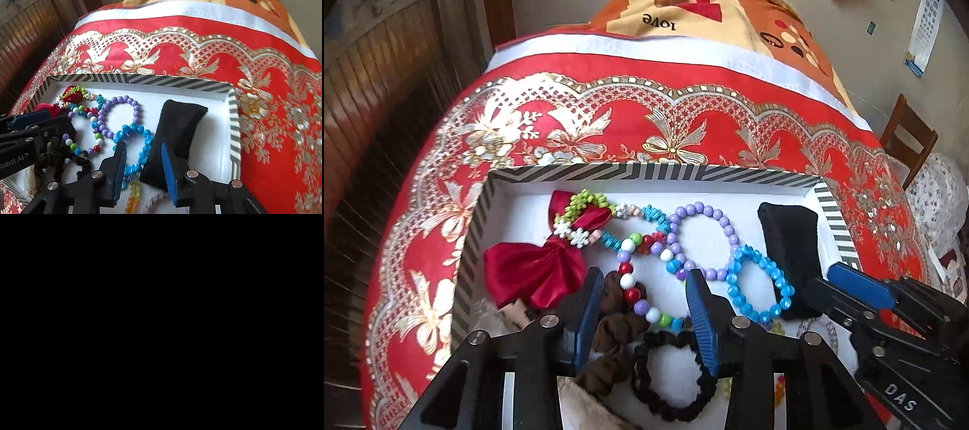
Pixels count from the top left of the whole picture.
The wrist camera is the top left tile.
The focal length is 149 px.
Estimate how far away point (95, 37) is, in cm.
32.7
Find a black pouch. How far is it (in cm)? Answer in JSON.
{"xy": [176, 127], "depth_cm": 15.0}
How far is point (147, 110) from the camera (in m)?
0.207
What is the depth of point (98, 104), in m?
0.221
